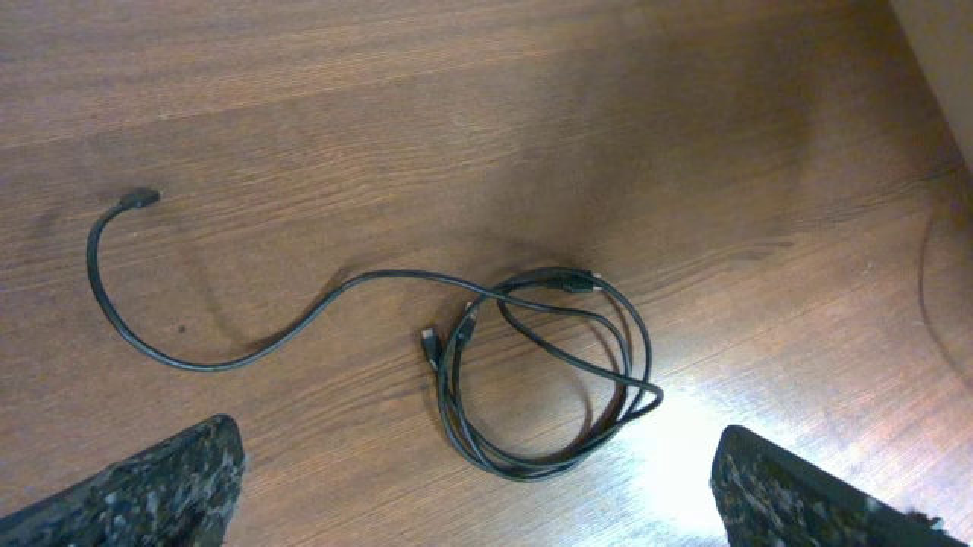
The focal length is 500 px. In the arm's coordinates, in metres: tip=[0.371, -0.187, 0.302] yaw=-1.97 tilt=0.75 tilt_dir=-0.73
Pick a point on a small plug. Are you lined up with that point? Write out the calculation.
Small plug: at (140, 198)
Going straight down, the gripper lands at: (369, 410)
Error right in the image ~ -0.178 m
Error up in the image ~ 0.153 m
Image right, in the arm's axes = (cos(yaw), sin(yaw)) = (cos(-1.97), sin(-1.97)) = (-0.389, -0.921)
Image up, in the arm's axes = (-sin(yaw), cos(yaw)) = (0.921, -0.389)
Move = error right * image right + error up * image up = -0.178 * (-0.389, -0.921) + 0.153 * (0.921, -0.389) = (0.210, 0.104) m
Goal = tip + move = (0.371, -0.187) + (0.210, 0.104) = (0.581, -0.083) m
Length of the move = sqrt(0.210**2 + 0.104**2) = 0.234 m
Lined up (within 0.02 m)? 0.234 >= 0.02, so no
